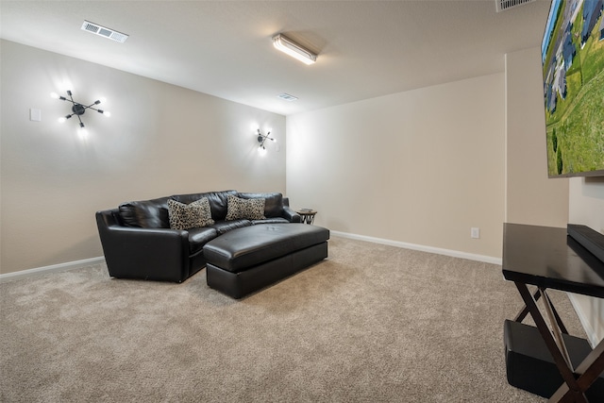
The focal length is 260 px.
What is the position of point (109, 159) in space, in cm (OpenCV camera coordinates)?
(-251, -55, 336)

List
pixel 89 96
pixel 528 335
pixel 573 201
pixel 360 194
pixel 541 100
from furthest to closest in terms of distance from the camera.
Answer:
pixel 360 194 → pixel 89 96 → pixel 541 100 → pixel 573 201 → pixel 528 335

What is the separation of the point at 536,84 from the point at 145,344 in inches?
166

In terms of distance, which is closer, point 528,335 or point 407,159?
point 528,335

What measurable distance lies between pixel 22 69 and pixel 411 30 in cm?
403

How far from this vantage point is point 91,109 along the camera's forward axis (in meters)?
3.19

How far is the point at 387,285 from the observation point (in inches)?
104

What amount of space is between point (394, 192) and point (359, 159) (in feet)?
2.82

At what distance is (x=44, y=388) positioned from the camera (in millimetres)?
1351

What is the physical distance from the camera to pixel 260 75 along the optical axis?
11.5 feet

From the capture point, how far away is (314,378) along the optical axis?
142 cm

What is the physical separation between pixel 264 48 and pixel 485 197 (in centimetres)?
333

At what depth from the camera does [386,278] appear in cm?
283

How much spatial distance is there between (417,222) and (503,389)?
287cm

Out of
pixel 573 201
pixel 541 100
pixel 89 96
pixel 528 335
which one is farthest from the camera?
pixel 89 96

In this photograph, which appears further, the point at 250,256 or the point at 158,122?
the point at 158,122

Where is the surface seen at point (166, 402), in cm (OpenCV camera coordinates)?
(-66, 99, 126)

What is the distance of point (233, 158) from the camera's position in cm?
478

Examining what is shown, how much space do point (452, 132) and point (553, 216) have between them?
1581 millimetres

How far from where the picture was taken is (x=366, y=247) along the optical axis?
409cm

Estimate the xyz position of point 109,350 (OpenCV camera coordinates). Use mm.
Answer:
(-1234, 958, 1655)

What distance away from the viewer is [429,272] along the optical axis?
3.03m

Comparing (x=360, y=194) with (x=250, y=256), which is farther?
(x=360, y=194)
